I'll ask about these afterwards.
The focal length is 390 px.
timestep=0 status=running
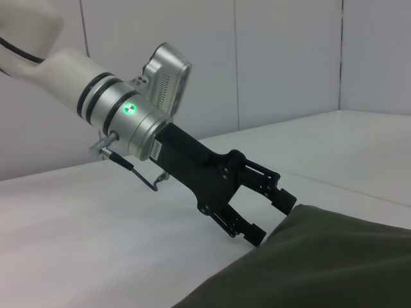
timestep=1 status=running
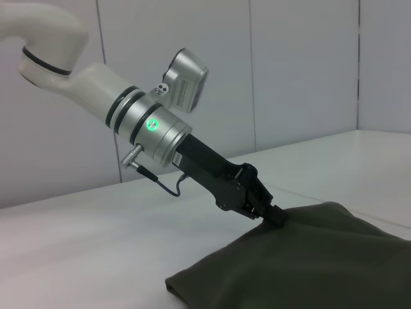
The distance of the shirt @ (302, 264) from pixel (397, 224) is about 0.19 m.
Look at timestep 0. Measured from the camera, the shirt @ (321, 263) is 0.37 m away.
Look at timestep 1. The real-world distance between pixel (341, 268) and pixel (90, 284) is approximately 0.27 m.
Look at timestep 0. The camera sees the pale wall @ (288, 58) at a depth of 1.10 m.
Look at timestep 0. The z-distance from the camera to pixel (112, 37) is 0.84 m.
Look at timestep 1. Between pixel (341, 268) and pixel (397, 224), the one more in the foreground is pixel (341, 268).
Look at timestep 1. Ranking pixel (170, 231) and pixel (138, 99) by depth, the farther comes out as pixel (170, 231).
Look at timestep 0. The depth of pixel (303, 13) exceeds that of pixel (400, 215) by 0.61 m.
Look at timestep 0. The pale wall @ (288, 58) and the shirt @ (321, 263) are 0.84 m apart.
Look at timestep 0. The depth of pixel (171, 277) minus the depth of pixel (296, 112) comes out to -0.80 m.
